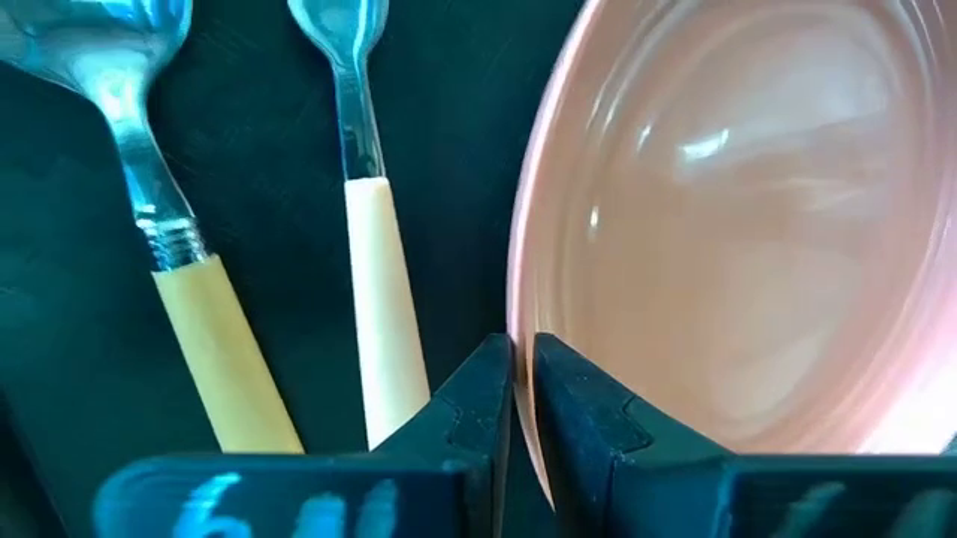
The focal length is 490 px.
With respect to the fingers, the spoon at pixel (97, 45) is located on the left.
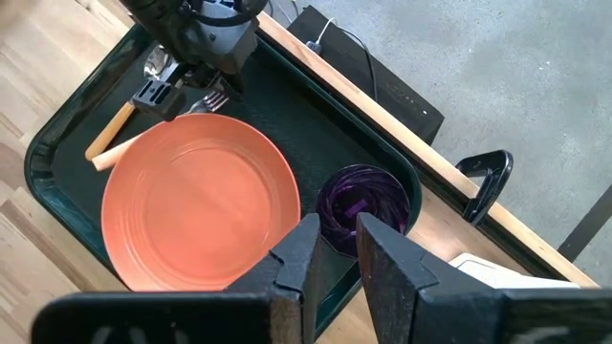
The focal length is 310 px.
With respect to the fingers, the black clamp at pixel (490, 165) is located on the right.
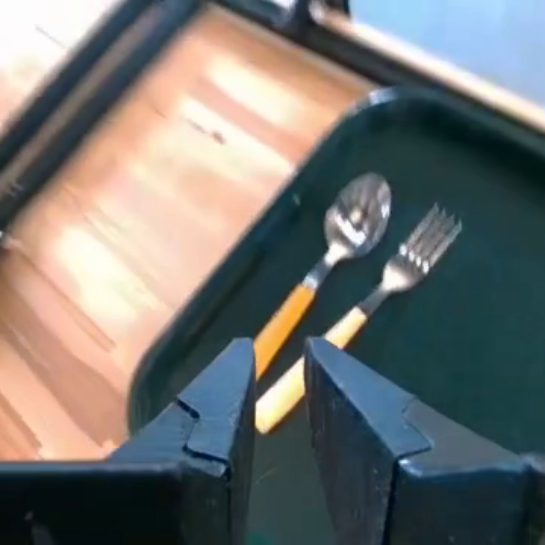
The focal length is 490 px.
With respect to the fingers, the spoon at pixel (358, 214) is located on the right.
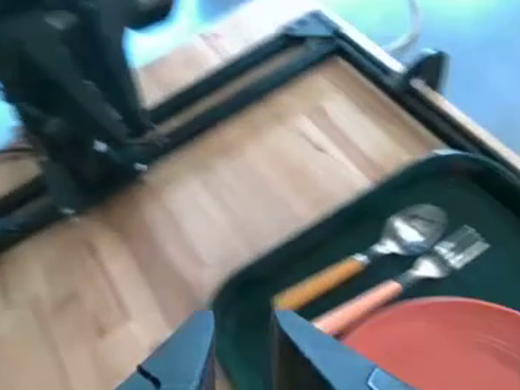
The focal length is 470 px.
With respect to the fingers, the spoon at pixel (413, 230) is located on the right.
